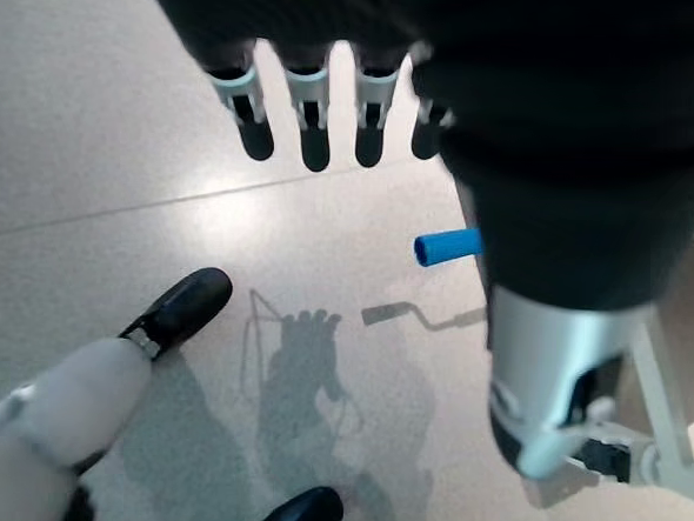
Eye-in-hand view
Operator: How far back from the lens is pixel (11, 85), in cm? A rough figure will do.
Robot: It's roughly 50 centimetres from the lens.
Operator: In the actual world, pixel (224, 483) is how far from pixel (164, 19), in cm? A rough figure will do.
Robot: Just about 66 centimetres.
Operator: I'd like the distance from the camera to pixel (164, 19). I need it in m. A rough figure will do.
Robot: Depth: 0.55 metres.
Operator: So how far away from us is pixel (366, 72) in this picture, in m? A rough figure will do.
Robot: 0.16 metres or so.
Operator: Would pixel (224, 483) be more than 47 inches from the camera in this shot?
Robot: No.
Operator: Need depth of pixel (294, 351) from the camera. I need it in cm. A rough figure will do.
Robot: Pixel (294, 351) sits about 54 centimetres away.
